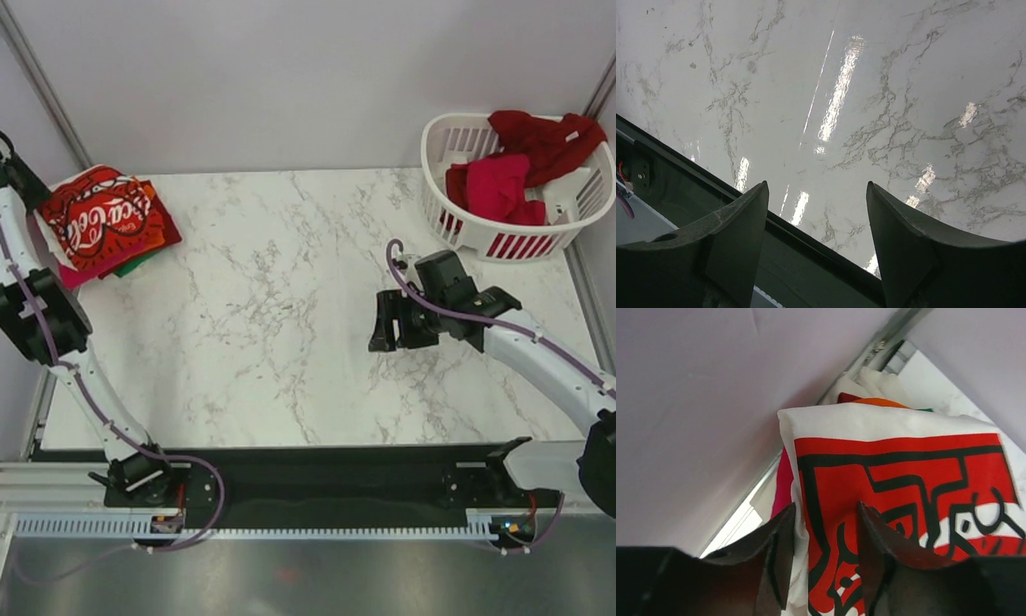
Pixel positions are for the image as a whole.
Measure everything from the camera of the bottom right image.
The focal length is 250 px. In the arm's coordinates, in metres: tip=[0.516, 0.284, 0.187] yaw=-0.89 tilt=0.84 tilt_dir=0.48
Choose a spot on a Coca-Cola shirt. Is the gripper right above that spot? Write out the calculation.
Coca-Cola shirt: pixel (904, 481)
Spot straight below the gripper: (821, 495)
Error right in the image ≈ 0.061 m
Error up in the image ≈ 0.004 m
Image right, in the arm's axes = (cos(yaw), sin(yaw)) = (cos(-0.89), sin(-0.89)) = (0.629, -0.777)
Image up, in the arm's axes = (-sin(yaw), cos(yaw)) = (0.777, 0.629)
Move = error right * image right + error up * image up = 0.061 * (0.629, -0.777) + 0.004 * (0.777, 0.629) = (0.041, -0.045) m
Target = tip + move = (0.516, 0.284) + (0.041, -0.045) = (0.557, 0.239) m
Distance to move = sqrt(0.041^2 + (-0.045)^2) = 0.061 m
Lined up (within 0.02 m)? 0.061 >= 0.02, so no
